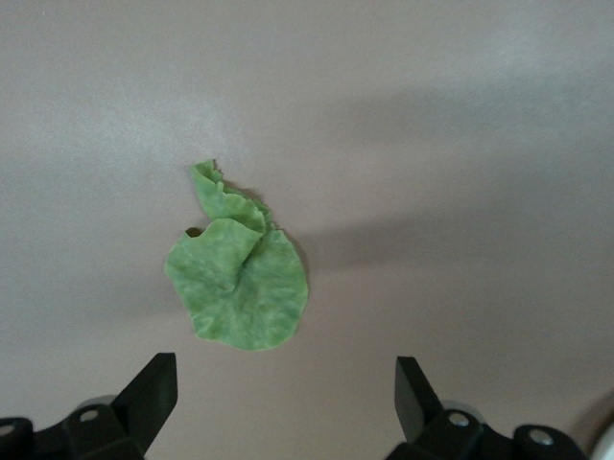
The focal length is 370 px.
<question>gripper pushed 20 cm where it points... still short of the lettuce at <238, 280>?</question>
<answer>no</answer>
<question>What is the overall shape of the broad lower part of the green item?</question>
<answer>Roughly rounded</answer>
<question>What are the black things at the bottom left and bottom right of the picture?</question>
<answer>Gripper fingers</answer>
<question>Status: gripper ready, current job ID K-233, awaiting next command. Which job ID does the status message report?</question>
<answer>K-233</answer>
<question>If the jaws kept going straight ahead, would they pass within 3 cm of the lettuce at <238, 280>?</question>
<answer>no</answer>
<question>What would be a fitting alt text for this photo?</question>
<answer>A lone green leaf lies on a plain pale surface in front of a robot gripper.</answer>
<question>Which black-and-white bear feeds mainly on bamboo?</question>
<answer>Giant panda</answer>
